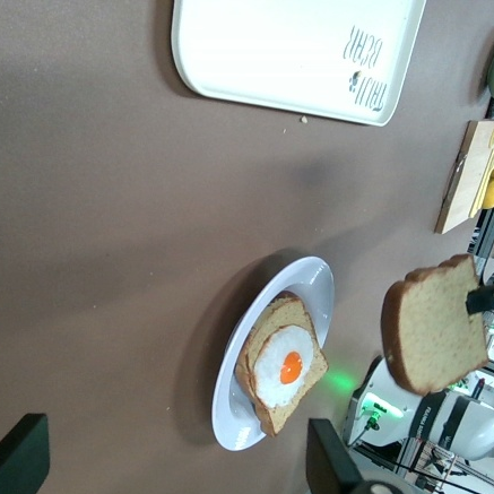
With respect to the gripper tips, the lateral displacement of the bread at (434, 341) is 0.232 metres to the right.
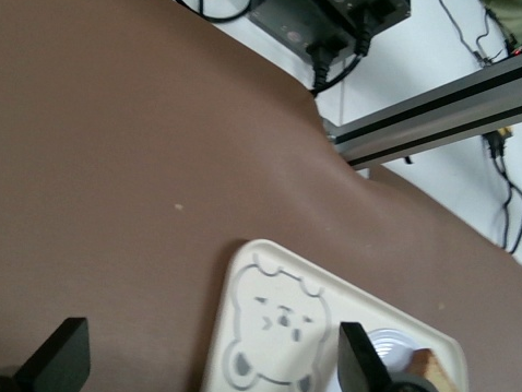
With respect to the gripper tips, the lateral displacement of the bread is 0.172 metres to the right.
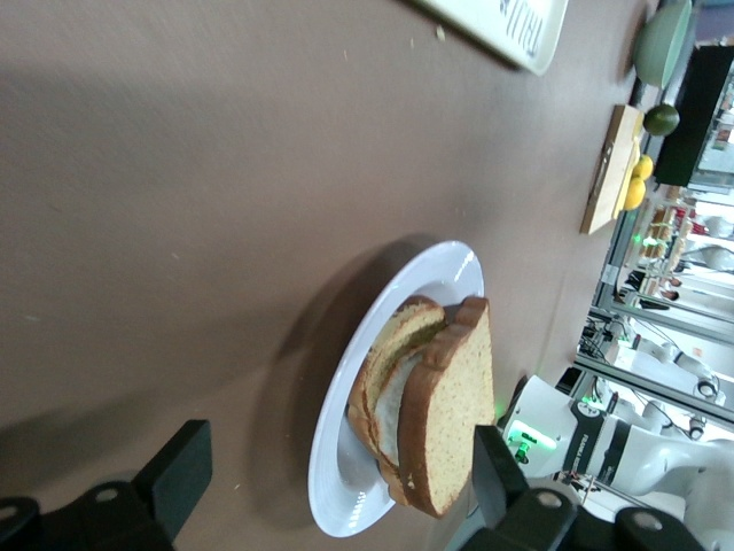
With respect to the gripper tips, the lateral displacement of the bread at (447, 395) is 0.059 metres to the right.
